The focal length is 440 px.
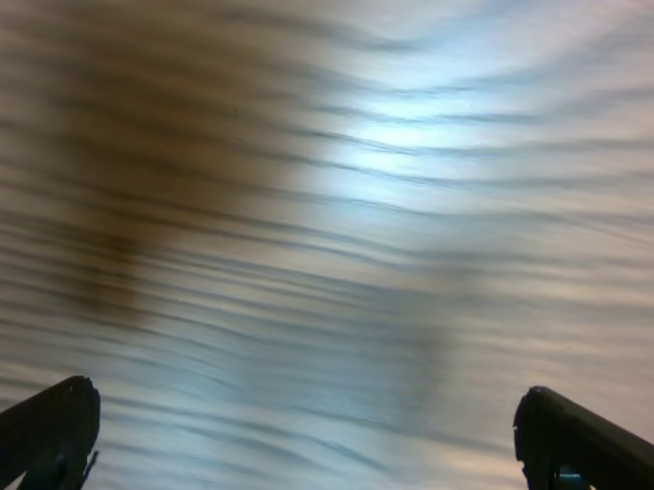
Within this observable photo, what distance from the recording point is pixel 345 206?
109 millimetres

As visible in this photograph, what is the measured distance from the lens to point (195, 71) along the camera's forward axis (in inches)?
3.83

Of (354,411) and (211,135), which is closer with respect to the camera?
(211,135)

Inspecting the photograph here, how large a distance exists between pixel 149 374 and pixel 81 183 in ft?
0.170

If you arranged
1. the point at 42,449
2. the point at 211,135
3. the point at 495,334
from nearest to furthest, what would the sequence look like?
the point at 42,449 < the point at 211,135 < the point at 495,334

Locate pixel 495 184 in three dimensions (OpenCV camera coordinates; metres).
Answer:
(0.042, -0.015, 0.112)

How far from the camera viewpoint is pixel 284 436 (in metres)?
0.124

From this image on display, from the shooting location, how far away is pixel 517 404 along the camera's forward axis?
12.9 cm

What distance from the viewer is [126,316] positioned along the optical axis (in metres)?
0.110

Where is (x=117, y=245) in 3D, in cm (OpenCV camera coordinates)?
(-5.1, 0.0, 10.5)

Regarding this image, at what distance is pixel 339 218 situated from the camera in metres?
0.109

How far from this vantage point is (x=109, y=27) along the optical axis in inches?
3.66

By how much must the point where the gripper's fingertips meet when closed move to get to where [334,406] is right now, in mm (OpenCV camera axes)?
(7, 11, 28)

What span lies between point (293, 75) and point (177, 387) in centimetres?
8.5

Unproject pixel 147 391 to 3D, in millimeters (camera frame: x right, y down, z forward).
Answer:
(-48, 39, 116)

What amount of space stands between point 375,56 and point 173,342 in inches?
3.38

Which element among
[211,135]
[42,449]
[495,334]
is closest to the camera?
[42,449]

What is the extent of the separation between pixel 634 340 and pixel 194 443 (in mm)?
128

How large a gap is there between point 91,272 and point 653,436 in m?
0.169

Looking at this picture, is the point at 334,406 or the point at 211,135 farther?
the point at 334,406

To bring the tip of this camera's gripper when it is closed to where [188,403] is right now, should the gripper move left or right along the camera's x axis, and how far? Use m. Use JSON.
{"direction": "left", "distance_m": 0.033}

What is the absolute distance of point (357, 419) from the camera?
0.125 meters

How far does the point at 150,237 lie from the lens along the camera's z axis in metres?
0.105

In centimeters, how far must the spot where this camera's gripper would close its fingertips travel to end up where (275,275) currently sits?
3.2

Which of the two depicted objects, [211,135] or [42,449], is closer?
[42,449]

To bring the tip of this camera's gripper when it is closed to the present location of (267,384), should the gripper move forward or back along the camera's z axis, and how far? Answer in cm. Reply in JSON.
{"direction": "forward", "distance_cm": 2.4}

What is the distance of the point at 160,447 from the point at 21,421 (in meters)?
0.058
